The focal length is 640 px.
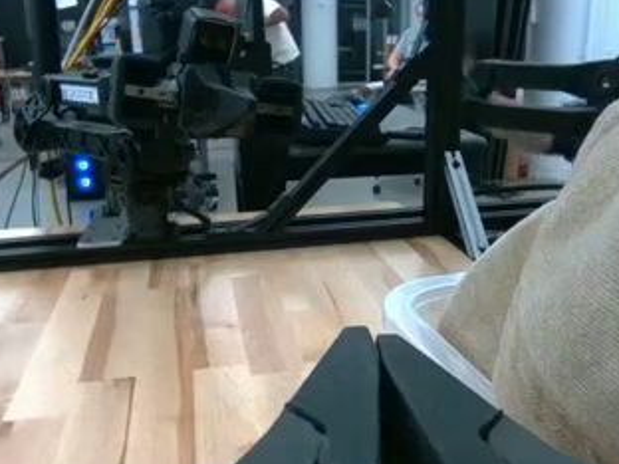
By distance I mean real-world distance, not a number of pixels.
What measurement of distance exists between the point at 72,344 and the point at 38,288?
0.126 m

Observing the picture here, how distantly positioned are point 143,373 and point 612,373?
39.2 cm

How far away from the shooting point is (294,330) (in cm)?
49.9

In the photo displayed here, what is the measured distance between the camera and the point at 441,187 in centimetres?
79.2

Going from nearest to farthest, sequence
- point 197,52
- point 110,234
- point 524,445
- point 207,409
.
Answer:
1. point 524,445
2. point 207,409
3. point 197,52
4. point 110,234

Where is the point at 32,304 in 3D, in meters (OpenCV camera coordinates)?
(-0.245, 0.065, 0.572)

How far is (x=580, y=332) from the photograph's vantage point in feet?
0.385

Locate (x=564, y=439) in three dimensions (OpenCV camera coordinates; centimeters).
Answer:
(4.8, 3.9, 11.7)

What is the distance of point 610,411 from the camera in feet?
0.354

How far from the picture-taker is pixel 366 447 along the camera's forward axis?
67mm

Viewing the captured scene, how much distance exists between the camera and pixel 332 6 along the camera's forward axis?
388.4 centimetres

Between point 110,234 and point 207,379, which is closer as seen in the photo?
point 207,379

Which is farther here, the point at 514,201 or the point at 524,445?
the point at 514,201

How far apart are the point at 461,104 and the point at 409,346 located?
2.408 ft

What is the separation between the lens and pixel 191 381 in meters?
0.441

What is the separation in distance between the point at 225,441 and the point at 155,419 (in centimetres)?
5.3

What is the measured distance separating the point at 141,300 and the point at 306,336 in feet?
0.542

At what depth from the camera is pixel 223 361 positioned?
0.462m

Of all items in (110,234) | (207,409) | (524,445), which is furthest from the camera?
(110,234)

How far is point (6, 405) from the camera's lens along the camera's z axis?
1.416ft

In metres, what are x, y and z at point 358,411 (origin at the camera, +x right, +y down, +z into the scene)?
(0.006, 0.021, 0.075)

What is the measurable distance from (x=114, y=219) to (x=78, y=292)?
196 millimetres
